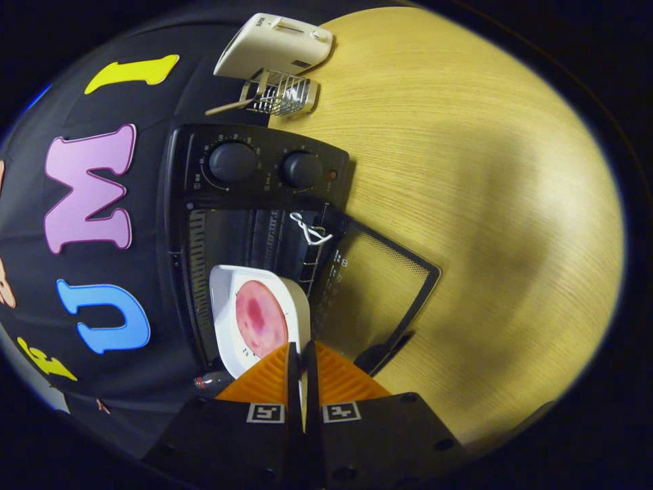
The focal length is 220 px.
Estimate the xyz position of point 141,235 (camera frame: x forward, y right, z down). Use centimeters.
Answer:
(41.6, -47.4, -3.0)

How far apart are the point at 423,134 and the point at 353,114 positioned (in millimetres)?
88

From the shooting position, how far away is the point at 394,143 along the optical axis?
7.27 inches

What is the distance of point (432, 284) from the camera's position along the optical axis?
0.557 feet

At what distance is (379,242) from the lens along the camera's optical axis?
206mm

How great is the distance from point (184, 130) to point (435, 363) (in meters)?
0.308

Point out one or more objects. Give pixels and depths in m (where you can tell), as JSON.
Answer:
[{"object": "black toaster oven", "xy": [257, 170], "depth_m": 0.145}, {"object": "white square plate", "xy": [226, 320]}, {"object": "light wood table", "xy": [475, 170], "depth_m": 0.141}, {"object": "small wire basket", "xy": [281, 95]}, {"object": "cream-coloured toaster", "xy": [274, 44]}, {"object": "white string", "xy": [308, 231]}]

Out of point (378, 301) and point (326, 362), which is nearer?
point (326, 362)

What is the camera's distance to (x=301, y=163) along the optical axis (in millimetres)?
159

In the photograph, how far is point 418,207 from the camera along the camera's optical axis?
0.591ft

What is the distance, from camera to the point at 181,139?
101mm

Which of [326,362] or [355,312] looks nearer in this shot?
[326,362]

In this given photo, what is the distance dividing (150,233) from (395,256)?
0.571m

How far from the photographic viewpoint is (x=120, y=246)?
14.63 inches

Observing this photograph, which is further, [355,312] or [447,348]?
[355,312]

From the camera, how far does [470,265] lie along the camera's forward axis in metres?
0.153

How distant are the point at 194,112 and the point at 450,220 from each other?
0.632m

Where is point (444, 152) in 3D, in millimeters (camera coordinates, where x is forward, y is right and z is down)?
(156, 107, -92)
